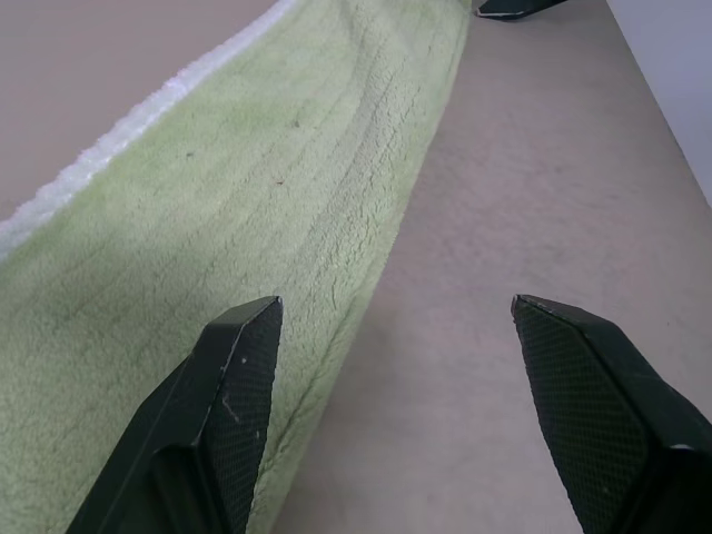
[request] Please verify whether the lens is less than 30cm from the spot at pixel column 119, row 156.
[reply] yes
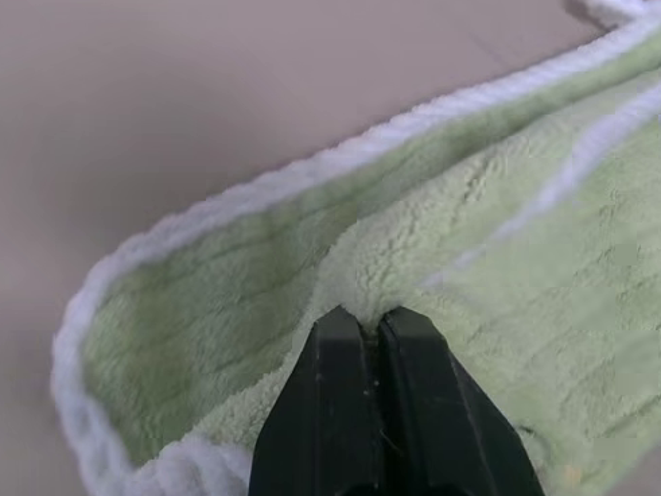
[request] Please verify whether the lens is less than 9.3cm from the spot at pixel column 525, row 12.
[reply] no
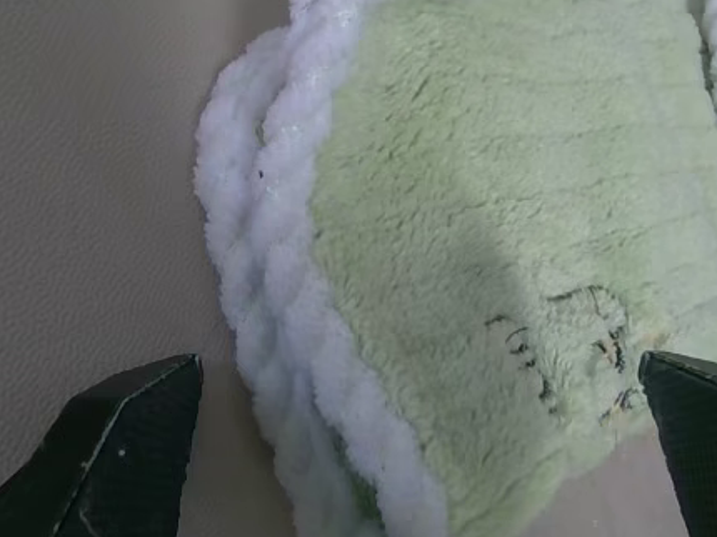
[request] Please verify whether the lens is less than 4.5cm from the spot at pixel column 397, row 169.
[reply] no
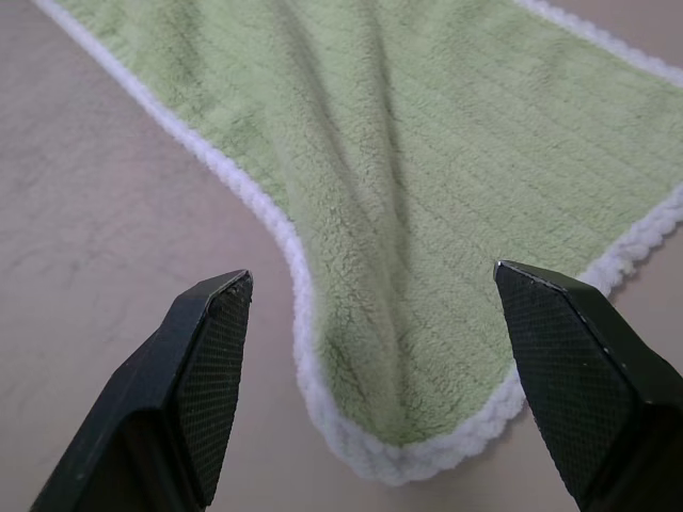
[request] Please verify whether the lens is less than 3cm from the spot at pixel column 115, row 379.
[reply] no
